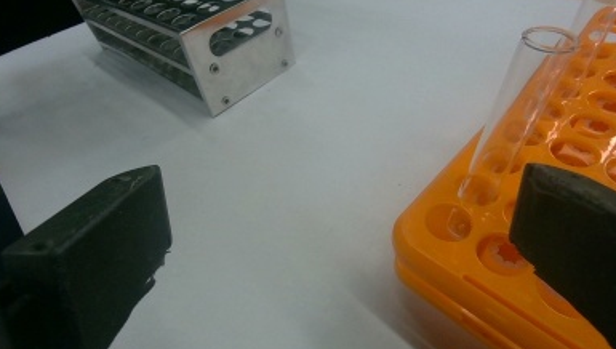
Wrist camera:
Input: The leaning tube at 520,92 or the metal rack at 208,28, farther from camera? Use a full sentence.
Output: Comparing the metal rack at 208,28 and the leaning tube at 520,92, the more distant object is the metal rack.
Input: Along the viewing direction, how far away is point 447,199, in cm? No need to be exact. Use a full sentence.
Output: The range from the camera to point 447,199 is 15 centimetres.
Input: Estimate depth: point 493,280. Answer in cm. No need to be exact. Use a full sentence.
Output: From where the picture was taken, point 493,280 is about 12 centimetres away.
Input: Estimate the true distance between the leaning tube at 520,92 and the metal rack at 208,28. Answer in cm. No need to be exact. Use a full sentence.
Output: The distance from the leaning tube at 520,92 to the metal rack at 208,28 is 22 centimetres.
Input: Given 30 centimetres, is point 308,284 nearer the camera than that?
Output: yes
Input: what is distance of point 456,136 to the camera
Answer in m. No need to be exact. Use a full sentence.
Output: From the viewpoint of this photo, point 456,136 is 0.24 metres away.
